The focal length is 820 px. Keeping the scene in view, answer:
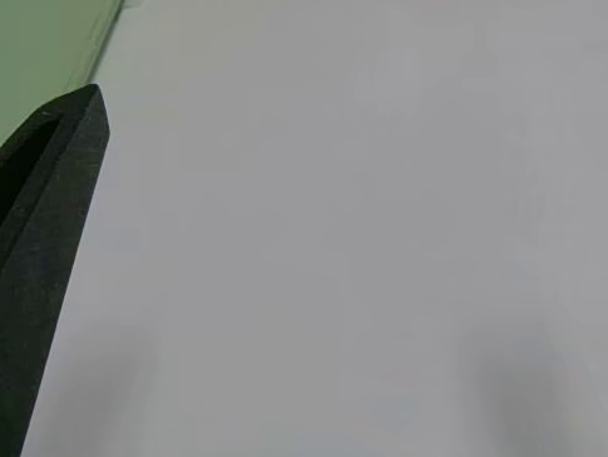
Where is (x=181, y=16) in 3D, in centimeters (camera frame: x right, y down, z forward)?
(-5.0, -8.6, 32.7)

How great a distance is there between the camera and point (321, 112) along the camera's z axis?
0.280 metres

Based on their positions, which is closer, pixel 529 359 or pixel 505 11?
pixel 529 359

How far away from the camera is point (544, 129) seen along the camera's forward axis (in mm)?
266

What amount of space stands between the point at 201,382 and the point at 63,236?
11.6 centimetres

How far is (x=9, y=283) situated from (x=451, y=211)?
0.176 m

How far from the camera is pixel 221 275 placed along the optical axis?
0.772ft

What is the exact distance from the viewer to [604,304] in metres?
0.218

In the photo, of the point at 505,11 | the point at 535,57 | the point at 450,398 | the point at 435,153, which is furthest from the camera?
the point at 505,11

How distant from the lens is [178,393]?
21.1cm

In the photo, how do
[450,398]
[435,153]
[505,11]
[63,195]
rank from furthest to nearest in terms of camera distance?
[505,11]
[435,153]
[450,398]
[63,195]

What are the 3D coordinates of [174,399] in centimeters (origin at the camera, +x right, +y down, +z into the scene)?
(-3.2, 4.2, 21.0)

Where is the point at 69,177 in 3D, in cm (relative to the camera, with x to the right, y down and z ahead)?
(-2.9, -0.7, 10.4)

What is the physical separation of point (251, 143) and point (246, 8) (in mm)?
84

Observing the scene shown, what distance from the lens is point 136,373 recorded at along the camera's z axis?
0.708ft

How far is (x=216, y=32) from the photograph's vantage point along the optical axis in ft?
1.045

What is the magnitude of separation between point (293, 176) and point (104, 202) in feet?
0.196

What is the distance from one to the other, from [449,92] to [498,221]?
62 mm

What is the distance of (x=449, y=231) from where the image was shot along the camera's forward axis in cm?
23.9

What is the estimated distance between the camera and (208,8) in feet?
1.084

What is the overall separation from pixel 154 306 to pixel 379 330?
0.204ft

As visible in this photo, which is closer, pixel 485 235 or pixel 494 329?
pixel 494 329
